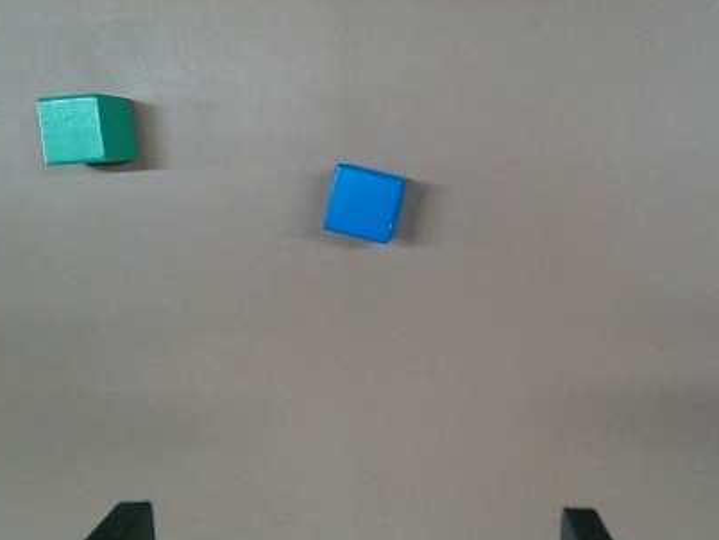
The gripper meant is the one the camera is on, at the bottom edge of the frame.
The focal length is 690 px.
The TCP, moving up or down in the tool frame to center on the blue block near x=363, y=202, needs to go 7.0 centimeters up.
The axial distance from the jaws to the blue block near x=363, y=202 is 35.3 centimeters.
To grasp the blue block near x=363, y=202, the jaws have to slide left.
